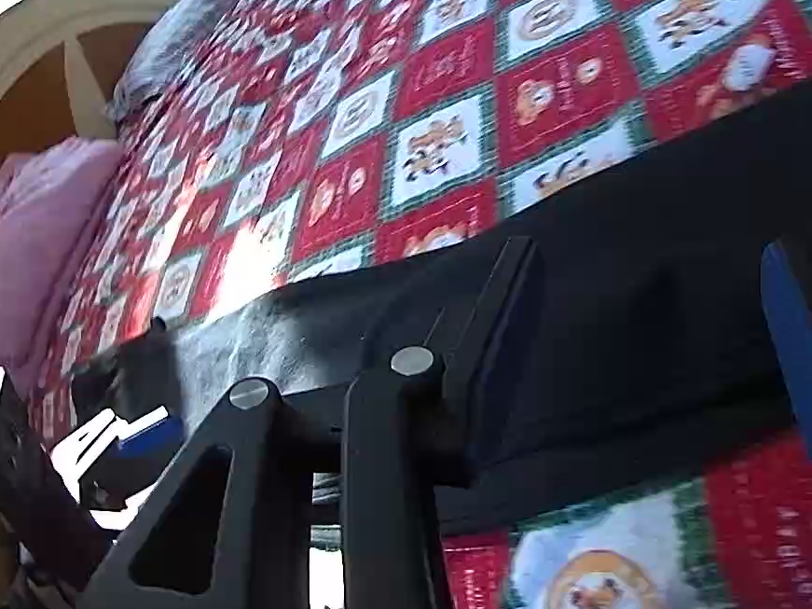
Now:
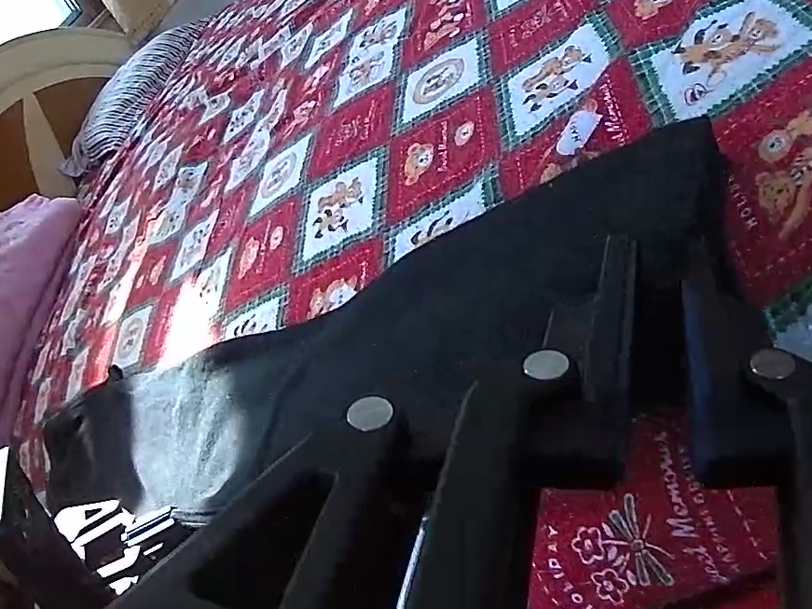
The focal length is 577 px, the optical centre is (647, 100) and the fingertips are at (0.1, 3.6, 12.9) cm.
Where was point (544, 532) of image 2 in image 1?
[770, 515]
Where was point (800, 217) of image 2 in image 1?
out of view
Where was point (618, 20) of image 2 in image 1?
out of view
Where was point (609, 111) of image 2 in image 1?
[780, 47]
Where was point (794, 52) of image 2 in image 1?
out of view
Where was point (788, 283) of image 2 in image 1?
out of view
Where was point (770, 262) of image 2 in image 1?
out of view
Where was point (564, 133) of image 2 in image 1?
[731, 68]
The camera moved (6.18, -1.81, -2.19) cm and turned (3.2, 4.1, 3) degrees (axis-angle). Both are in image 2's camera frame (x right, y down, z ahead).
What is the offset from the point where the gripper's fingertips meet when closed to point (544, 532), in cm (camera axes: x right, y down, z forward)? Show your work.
In image 1: (770, 515)
Lens distortion: too large to triangulate
Estimated depth: about 13.6 cm
Right of the camera: about -3.1 cm
Down from the camera: about 13.1 cm
From the fingertips = (right, down, depth) - fingertips = (-3.1, 13.1, 13.6) - (0.1, 3.6, 12.9) = (-3.2, 9.5, 0.7) cm
Would closing now pinch that exact spot? no
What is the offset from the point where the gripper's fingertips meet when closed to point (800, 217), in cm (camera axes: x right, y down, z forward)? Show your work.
In image 1: out of view, so can't triangulate
Estimated depth: about 17.4 cm
Right of the camera: about 4.8 cm
Down from the camera: about 3.7 cm
From the fingertips = (right, down, depth) - fingertips = (4.8, 3.7, 17.4) - (0.1, 3.6, 12.9) = (4.7, 0.1, 4.5) cm
Would closing now pinch that exact spot? no
